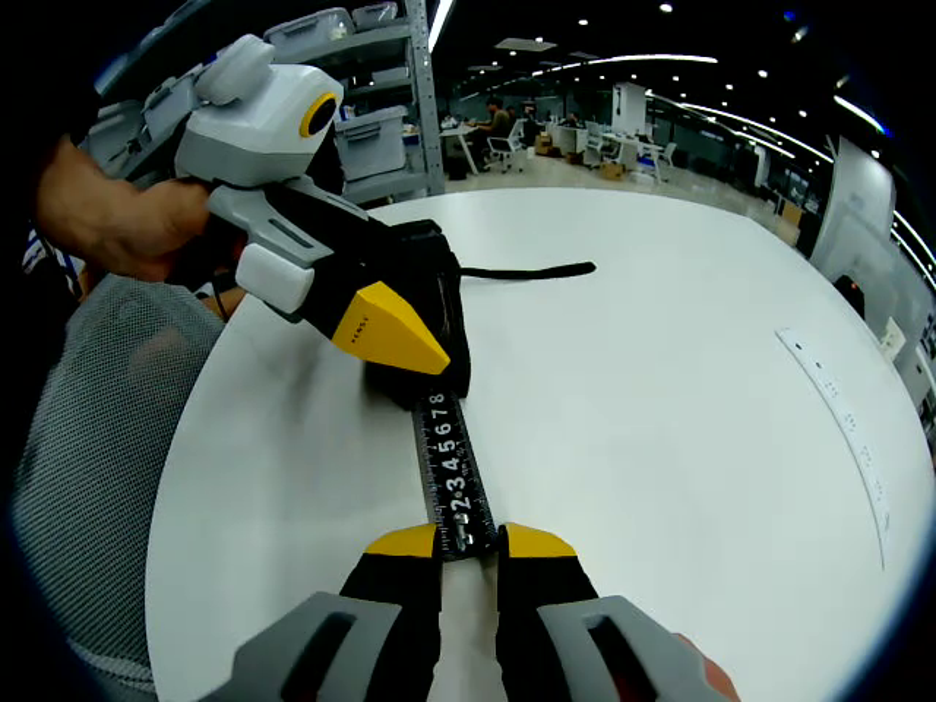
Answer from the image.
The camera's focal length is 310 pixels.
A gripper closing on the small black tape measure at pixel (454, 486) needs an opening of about 0.9 inches.
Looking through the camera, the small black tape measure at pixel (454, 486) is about 4.8 inches away.
